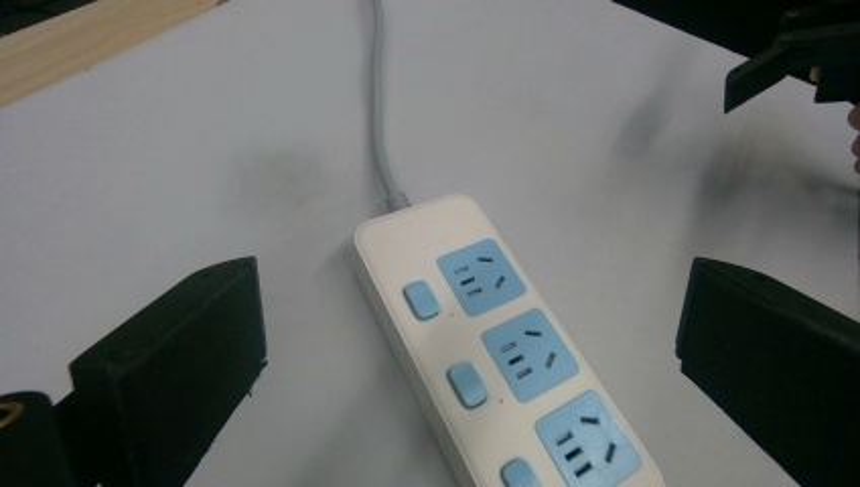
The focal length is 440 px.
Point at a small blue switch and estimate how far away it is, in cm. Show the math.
Location: (463, 378)
Endpoints: (457, 364), (477, 404)
Size in the image = sqrt((477 - 457)^2 + (404 - 364)^2) = 45 px
Real size: about 1.7 cm
Distance from the camera = focal length * real size / size in the image = 440 * 1.7 / 45 = 16.6 cm
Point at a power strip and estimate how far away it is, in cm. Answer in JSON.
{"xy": [520, 410], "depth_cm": 17.7}
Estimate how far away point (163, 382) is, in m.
0.060
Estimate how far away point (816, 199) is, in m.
0.322
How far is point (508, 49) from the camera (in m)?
0.370
